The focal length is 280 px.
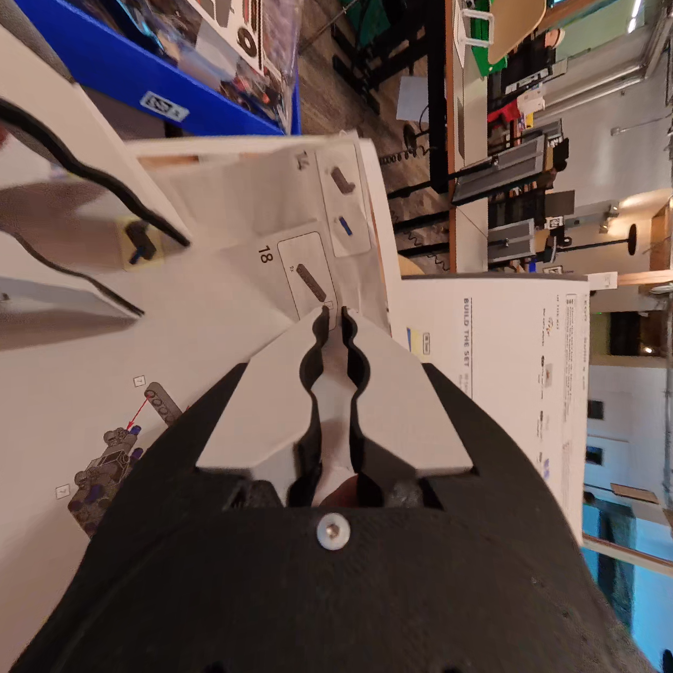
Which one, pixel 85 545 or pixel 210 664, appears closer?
pixel 210 664

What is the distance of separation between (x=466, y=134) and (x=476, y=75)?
1.724 feet

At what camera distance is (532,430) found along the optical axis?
0.745ft

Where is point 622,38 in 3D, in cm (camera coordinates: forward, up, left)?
(489.9, 517.2, -495.9)

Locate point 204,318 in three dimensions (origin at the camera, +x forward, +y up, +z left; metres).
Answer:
(0.144, 0.009, 0.067)

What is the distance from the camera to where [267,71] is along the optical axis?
0.309m

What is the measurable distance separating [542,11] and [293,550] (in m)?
1.899

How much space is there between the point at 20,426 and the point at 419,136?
3.363 metres

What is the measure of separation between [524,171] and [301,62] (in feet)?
4.590

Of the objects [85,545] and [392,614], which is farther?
[85,545]

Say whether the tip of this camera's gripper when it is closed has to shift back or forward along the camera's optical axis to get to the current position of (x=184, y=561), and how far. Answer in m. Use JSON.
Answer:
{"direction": "back", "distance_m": 0.107}

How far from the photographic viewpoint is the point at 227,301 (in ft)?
0.481

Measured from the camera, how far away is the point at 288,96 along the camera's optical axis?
348mm

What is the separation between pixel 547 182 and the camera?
12.970ft

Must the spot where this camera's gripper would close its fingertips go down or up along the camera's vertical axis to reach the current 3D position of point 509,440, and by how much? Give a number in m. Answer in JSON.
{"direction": "down", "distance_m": 0.041}

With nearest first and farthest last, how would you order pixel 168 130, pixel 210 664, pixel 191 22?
pixel 210 664 → pixel 191 22 → pixel 168 130

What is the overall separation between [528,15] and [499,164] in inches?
26.88

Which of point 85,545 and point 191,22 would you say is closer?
point 85,545

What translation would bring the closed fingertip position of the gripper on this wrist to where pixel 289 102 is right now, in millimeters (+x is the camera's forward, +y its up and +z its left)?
(202, 278, 60)

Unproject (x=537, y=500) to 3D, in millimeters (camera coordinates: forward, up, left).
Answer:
(58, -34, -41)

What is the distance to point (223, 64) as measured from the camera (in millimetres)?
274

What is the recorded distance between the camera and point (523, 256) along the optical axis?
6.157 feet

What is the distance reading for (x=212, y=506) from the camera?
5.6 centimetres

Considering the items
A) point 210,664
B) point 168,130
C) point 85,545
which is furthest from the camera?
point 168,130

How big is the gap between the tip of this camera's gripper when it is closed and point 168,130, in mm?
370

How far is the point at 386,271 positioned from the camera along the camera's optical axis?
0.515 feet

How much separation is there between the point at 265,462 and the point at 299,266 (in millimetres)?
109
